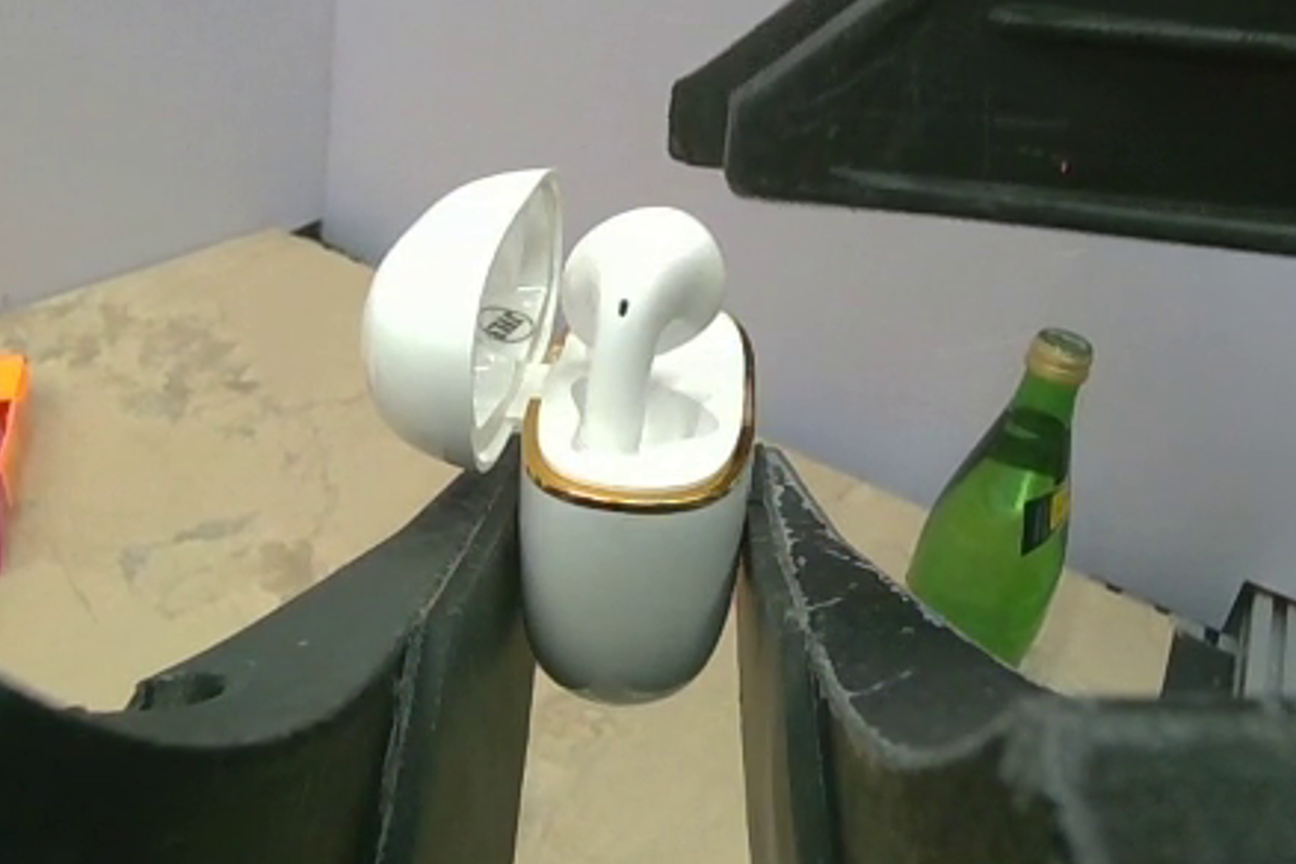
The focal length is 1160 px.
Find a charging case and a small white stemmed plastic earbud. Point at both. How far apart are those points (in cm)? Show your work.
Charging case: pixel (628, 537), depth ≈ 10.4 cm
Small white stemmed plastic earbud: pixel (646, 270), depth ≈ 11.1 cm
Difference in the image plane ≈ 2.4 cm
Depth difference = 11.1 - 10.4 = 0.7 cm
Total distance = sqrt(difference in the image plane^2 + depth difference^2) = sqrt(2.4^2 + 0.7^2) = 2.5 cm
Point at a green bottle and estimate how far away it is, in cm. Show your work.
Position in the image: (989, 557)
Opposite edges: (960, 468), (1069, 508)
Apparent size = sqrt((1069 - 960)^2 + (508 - 468)^2) = 116 px
Real size ≈ 5.1 cm
Depth = focal length * real size / apparent size = 1160 * 5.1 / 116 = 51.0 cm
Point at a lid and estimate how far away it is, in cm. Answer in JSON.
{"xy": [463, 297], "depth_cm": 10.5}
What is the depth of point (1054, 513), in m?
0.526
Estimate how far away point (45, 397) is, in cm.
64.5
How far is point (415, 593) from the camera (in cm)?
9.3
